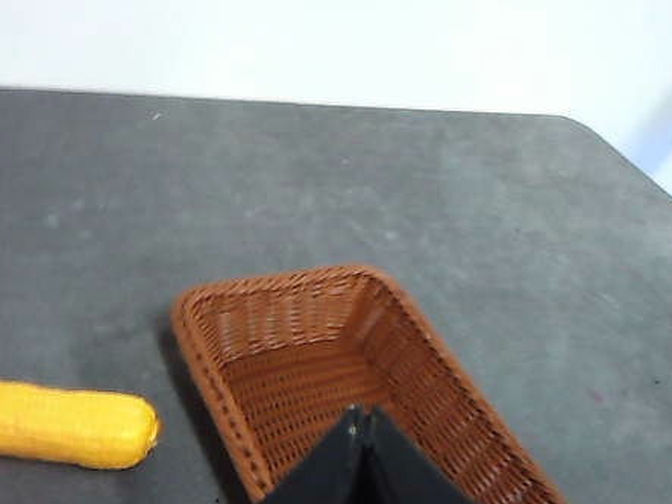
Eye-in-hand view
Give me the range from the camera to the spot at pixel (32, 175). approx. 65.8 centimeters
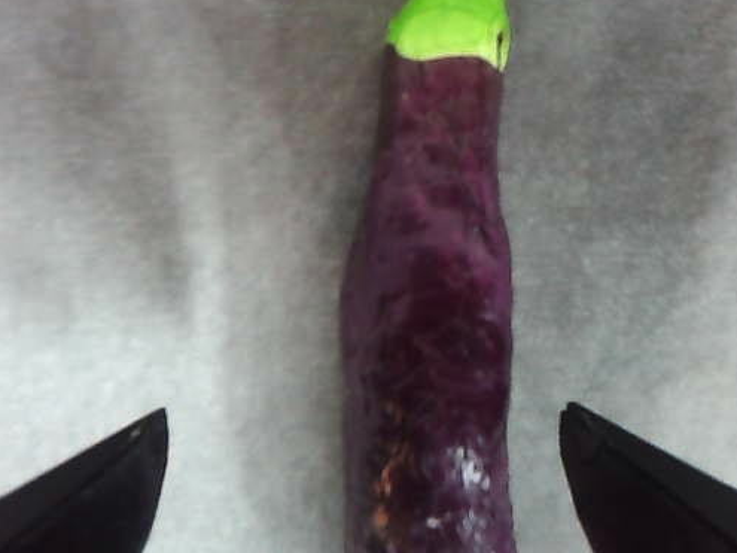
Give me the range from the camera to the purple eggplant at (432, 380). approx. 12.2 centimeters
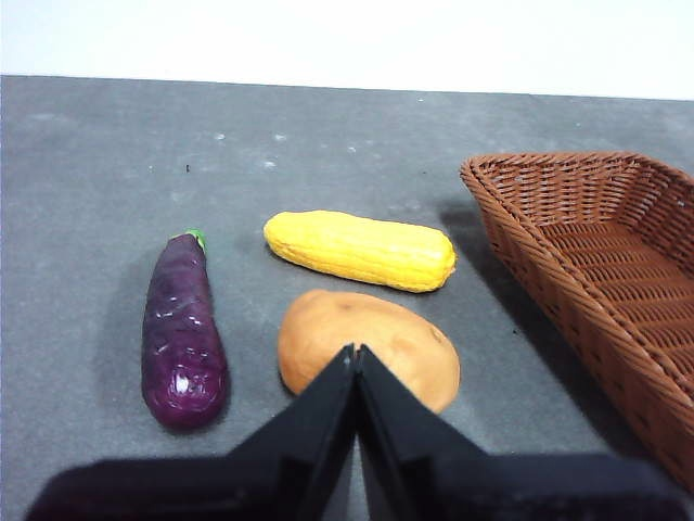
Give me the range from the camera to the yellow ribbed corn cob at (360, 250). approx. 32.9 centimeters
